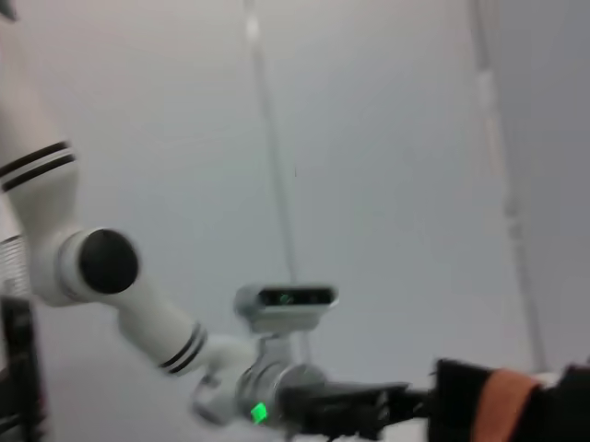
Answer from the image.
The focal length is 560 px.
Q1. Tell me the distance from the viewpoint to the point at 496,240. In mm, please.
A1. 958 mm

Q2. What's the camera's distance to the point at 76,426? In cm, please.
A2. 82.3 cm

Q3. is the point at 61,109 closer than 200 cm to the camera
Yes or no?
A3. yes

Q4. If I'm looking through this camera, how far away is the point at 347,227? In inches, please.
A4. 36.2 in

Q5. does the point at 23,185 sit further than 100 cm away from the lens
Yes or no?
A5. no

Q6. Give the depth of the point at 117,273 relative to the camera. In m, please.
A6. 0.533 m

